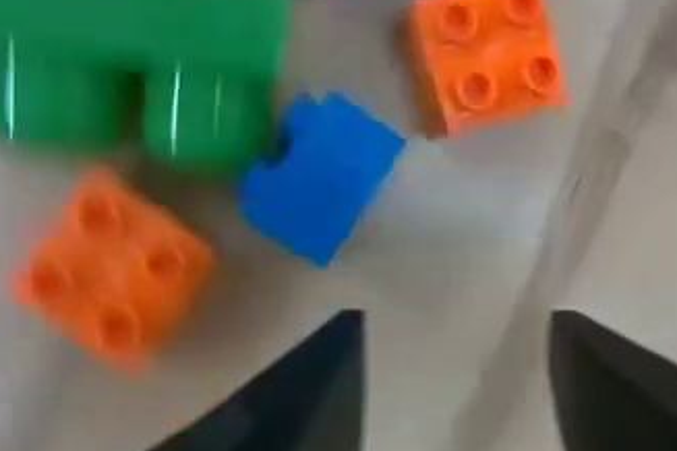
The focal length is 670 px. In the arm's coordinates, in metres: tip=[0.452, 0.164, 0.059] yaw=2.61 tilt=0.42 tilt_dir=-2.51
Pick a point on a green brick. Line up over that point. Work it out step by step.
Green brick: at (121, 52)
Spot straight below the gripper: (397, 302)
Gap right in the picture ≈ -0.060 m
Gap up in the picture ≈ 0.053 m
Picture right, in the arm's axes = (cos(yaw), sin(yaw)) = (cos(2.61), sin(2.61)) = (-0.862, 0.507)
Picture up, in the arm's axes = (-sin(yaw), cos(yaw)) = (-0.507, -0.862)
Move = gap right * picture right + gap up * picture up = -0.060 * (-0.862, 0.507) + 0.053 * (-0.507, -0.862) = (0.025, -0.076) m
New position = tip + move = (0.452, 0.164) + (0.025, -0.076) = (0.477, 0.088) m
Length of the move = sqrt(0.025^2 + (-0.076)^2) = 0.080 m
Lined up before moving (within 0.02 m)? 0.080 >= 0.02, so no
